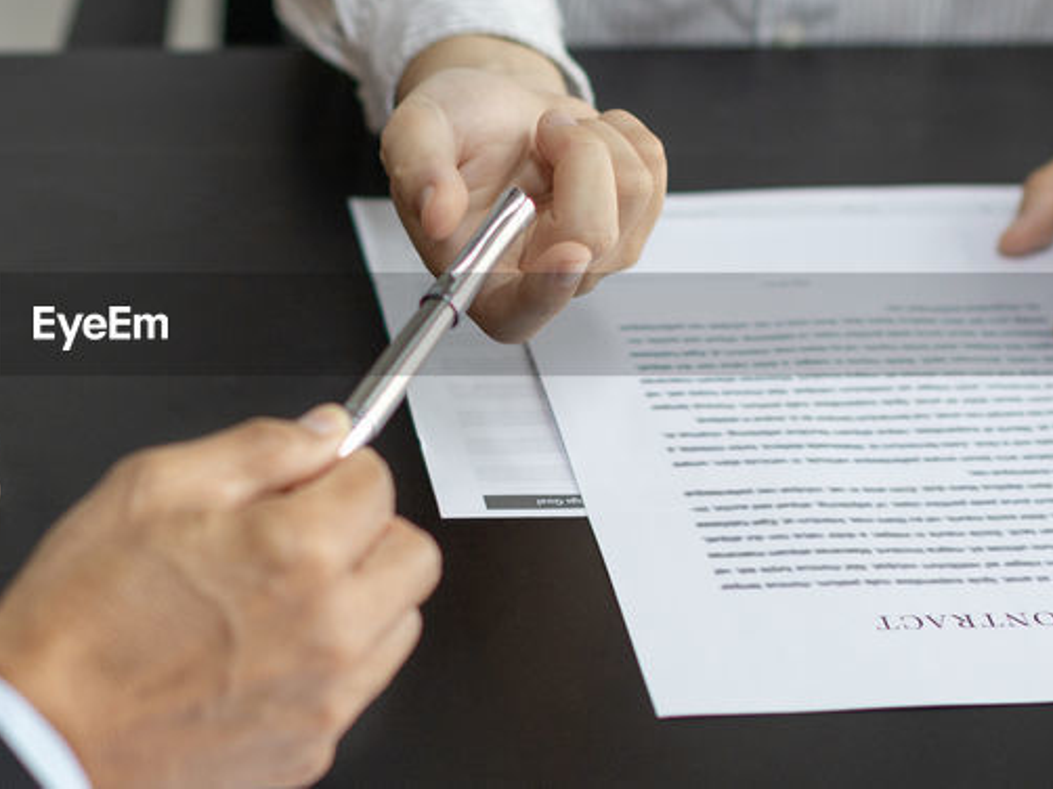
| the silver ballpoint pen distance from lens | 77.5cm. |
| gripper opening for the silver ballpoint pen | 1.3cm. |
